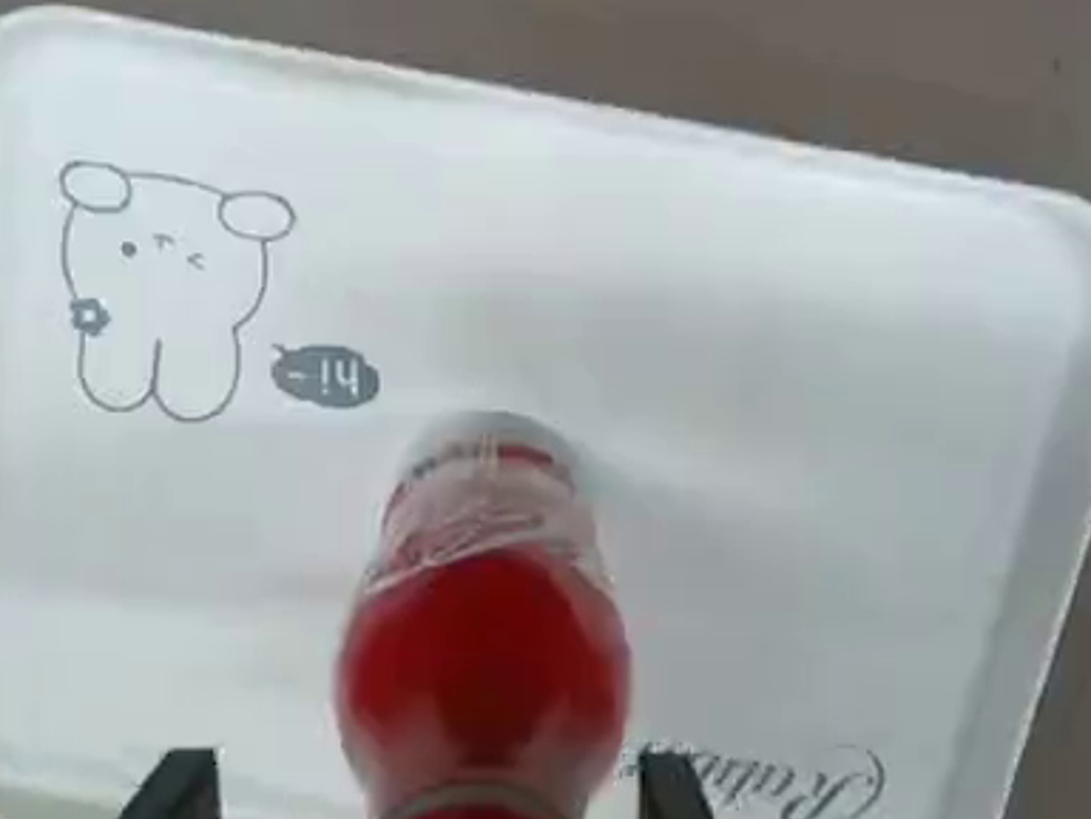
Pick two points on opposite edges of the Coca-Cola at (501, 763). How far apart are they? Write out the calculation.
Physical size ~ 4.0 cm
Edges: (350, 763), (612, 763)
Size in the image = 612 - 350 = 262 px
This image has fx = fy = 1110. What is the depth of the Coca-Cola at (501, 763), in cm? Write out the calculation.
Depth = focal length * physical size / size in the image = 1110 * 4.0 / 262 = 16.9 cm
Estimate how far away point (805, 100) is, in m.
0.27
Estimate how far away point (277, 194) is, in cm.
27.9
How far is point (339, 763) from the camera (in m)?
0.31
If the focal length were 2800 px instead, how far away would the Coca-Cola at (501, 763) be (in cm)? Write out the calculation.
Depth = focal length * physical size / size in the image = 2800 * 4.0 / 262 = 42.7 cm
